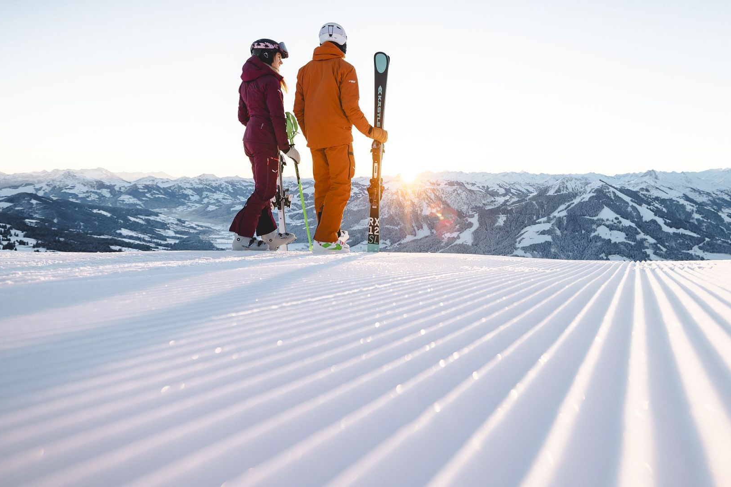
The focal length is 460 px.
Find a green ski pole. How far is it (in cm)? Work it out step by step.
Pixel: (291, 141)
Edge pixels: (288, 112), (311, 250)
Apparent size = √((311 - 288)² + (250 - 112)²) = 140 px
Real size ≈ 127.2 cm
Depth = focal length × real size / apparent size = 460 × 127.2 / 140 = 417.9 cm
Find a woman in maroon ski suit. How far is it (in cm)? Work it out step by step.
Pixel: (262, 144)
Edge pixels: (259, 249), (266, 39)
Apparent size = √((266 - 259)² + (249 - 39)²) = 210 px
Real size ≈ 165.9 cm
Depth = focal length × real size / apparent size = 460 × 165.9 / 210 = 363.4 cm
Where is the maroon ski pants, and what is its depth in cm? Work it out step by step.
Pixel: (261, 193)
Edge pixels: (251, 236), (266, 144)
Apparent size = √((266 - 251)² + (236 - 144)²) = 93 px
Real size ≈ 74.5 cm
Depth = focal length × real size / apparent size = 460 × 74.5 / 93 = 368.5 cm
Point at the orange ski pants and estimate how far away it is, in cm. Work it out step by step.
Pixel: (331, 188)
Edge pixels: (326, 241), (335, 145)
Apparent size = √((335 - 326)² + (241 - 145)²) = 96 px
Real size ≈ 78.7 cm
Depth = focal length × real size / apparent size = 460 × 78.7 / 96 = 377.1 cm
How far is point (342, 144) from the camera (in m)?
3.67
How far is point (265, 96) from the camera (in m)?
3.53
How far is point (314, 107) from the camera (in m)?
3.60
